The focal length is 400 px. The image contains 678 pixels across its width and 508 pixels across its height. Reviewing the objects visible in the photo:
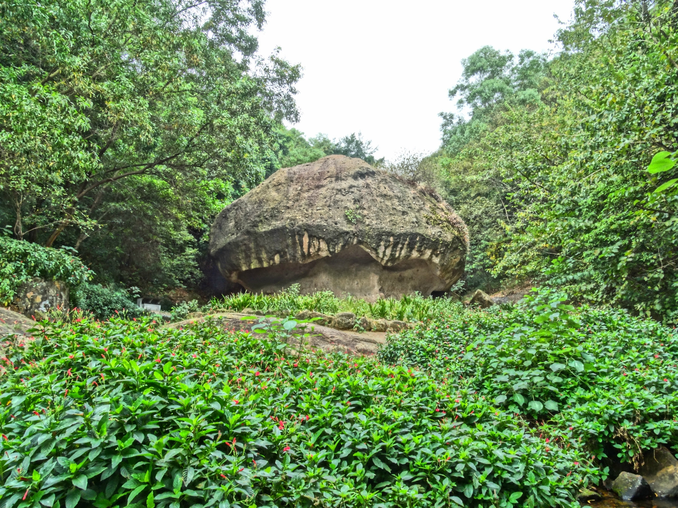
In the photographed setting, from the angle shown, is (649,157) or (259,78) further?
(259,78)

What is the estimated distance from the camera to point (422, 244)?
40.9ft

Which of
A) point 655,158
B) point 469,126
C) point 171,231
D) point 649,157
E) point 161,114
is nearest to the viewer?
point 655,158

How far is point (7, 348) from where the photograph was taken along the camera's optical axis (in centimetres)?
334

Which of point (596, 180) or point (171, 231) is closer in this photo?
point (596, 180)

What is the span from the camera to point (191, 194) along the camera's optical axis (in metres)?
12.5

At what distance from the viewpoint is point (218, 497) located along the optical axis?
1885 millimetres

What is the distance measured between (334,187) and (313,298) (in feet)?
13.2

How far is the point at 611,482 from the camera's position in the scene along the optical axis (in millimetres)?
3643

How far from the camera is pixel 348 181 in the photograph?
1238 centimetres

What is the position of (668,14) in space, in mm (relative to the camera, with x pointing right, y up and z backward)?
(6063, 4424, -7387)

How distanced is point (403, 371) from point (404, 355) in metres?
2.03

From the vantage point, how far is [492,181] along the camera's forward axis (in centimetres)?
1792

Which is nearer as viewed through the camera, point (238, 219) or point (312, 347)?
point (312, 347)

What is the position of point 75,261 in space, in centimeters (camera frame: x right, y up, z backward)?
(-589, -18, -897)

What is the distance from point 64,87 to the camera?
8727 millimetres

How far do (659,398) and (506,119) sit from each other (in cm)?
2180

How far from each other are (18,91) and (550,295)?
30.4 feet

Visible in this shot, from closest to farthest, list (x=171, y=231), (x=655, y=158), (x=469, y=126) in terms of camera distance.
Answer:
(x=655, y=158)
(x=171, y=231)
(x=469, y=126)

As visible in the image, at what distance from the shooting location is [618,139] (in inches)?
274

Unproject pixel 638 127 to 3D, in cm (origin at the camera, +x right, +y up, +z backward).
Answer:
(506, 215, -678)

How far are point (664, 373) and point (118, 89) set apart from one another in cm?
1022

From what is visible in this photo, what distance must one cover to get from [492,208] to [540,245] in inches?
373
